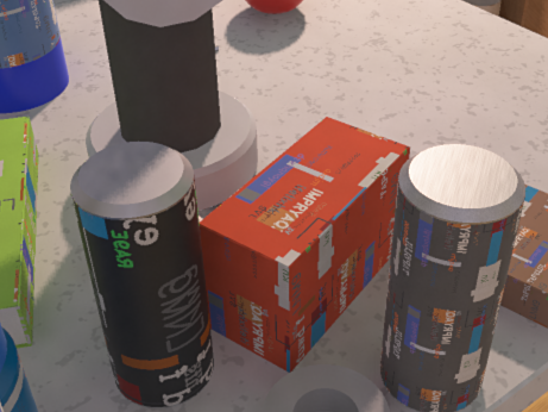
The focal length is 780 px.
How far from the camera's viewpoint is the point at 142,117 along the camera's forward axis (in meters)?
0.500

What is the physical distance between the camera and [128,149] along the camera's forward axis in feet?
1.144

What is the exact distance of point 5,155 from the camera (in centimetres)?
52.3

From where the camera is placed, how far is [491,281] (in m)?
0.337

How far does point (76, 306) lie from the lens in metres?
0.459

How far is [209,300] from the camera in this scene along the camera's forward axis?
427 millimetres

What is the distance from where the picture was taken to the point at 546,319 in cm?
43.5

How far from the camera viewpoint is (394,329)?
0.374 m

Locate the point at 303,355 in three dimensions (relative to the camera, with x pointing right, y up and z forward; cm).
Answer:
(1.6, -8.1, 42.4)

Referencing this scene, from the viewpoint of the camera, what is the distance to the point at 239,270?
39.4 cm

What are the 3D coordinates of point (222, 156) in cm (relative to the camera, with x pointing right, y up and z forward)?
(-3.4, 3.2, 51.3)

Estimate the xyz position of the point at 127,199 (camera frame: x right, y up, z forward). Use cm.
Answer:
(-6.0, 0.3, 32.1)
